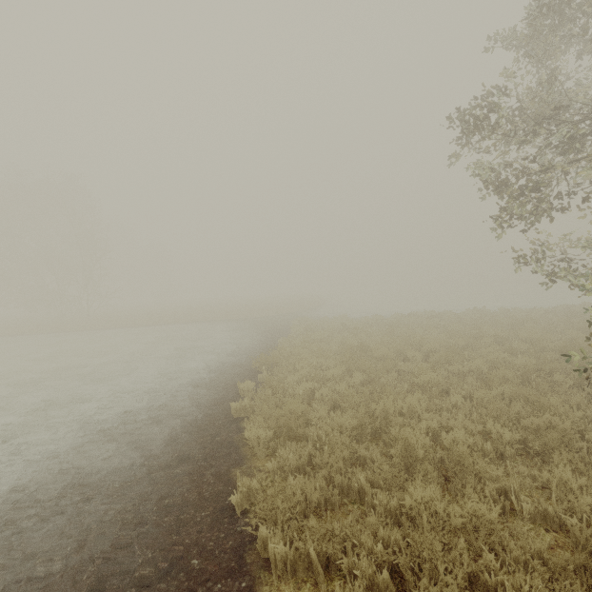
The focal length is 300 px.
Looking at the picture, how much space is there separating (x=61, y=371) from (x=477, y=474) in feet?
50.0

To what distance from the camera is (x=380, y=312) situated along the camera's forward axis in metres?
27.0

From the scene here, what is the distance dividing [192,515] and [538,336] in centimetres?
1239

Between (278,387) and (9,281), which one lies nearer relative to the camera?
(278,387)

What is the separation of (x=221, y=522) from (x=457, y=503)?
313 centimetres

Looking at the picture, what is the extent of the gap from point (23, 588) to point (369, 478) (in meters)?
4.32

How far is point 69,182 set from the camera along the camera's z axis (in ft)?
114

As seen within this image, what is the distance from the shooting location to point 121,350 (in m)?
16.6

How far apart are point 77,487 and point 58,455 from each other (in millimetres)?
1566

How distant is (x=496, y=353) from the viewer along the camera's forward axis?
904 centimetres

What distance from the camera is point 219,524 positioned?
3.96 meters

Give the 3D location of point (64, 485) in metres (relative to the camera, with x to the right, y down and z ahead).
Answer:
(-3.82, 3.13, 5.01)

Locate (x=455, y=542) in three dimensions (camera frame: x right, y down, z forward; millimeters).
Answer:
(1573, 2433, 3031)

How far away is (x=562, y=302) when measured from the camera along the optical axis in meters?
27.9

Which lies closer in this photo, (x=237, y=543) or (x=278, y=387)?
(x=237, y=543)

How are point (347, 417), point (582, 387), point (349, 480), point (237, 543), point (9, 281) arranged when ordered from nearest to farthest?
1. point (237, 543)
2. point (349, 480)
3. point (347, 417)
4. point (582, 387)
5. point (9, 281)

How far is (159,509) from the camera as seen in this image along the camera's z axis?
4.30m

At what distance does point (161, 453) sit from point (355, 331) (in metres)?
10.5

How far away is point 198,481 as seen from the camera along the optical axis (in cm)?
487

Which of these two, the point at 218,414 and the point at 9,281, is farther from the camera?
the point at 9,281

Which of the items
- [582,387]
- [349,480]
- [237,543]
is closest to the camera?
[237,543]

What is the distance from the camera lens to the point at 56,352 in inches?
681
